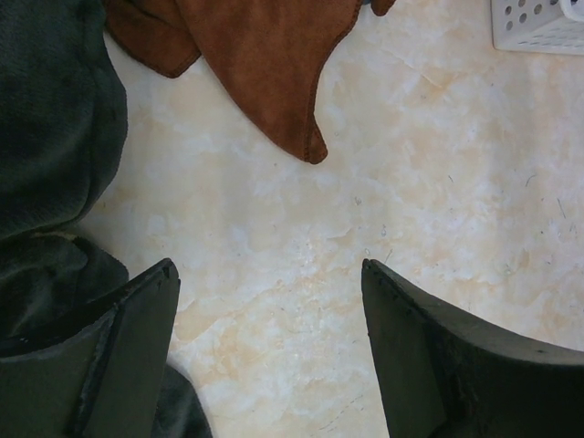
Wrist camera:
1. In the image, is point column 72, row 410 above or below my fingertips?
below
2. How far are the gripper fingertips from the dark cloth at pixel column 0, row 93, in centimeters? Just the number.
13.0
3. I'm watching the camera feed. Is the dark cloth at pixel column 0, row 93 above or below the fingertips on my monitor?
above
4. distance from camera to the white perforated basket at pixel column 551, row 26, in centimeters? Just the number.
34.2
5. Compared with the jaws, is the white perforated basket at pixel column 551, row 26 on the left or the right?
right
